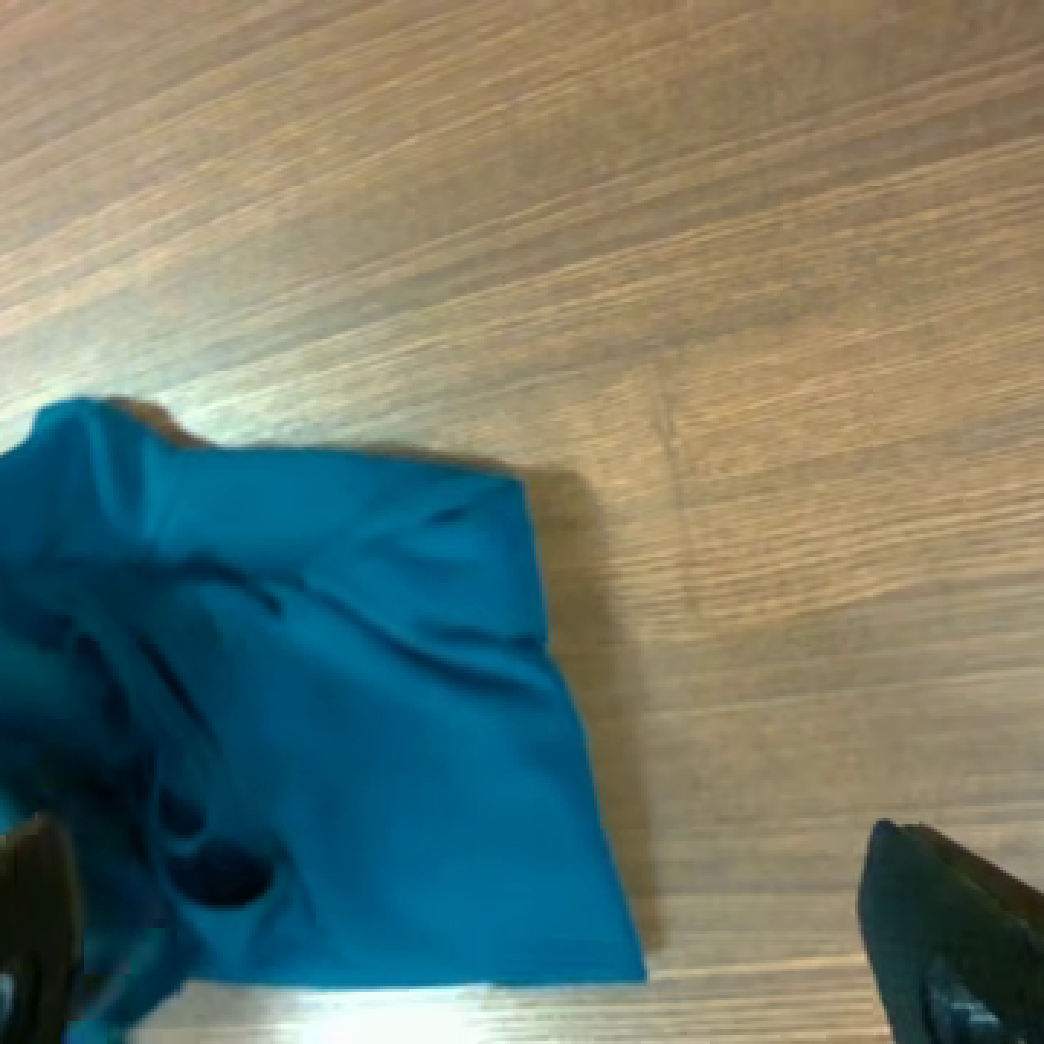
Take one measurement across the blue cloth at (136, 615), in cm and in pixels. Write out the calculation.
Real span ≈ 24.2 cm
Endpoints: (114, 409), (178, 985)
Apparent span = √((178 - 114)² + (985 - 409)²) = 580 px
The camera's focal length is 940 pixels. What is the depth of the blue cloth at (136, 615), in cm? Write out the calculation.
Depth = focal length × real span / apparent span = 940 × 24.2 / 580 = 39.2 cm
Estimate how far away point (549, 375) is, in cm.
36.1
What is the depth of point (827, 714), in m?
0.33
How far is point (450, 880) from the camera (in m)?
0.34
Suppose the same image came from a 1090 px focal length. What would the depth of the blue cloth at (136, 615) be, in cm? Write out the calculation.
Depth = focal length × real span / apparent span = 1090 × 24.2 / 580 = 45.5 cm
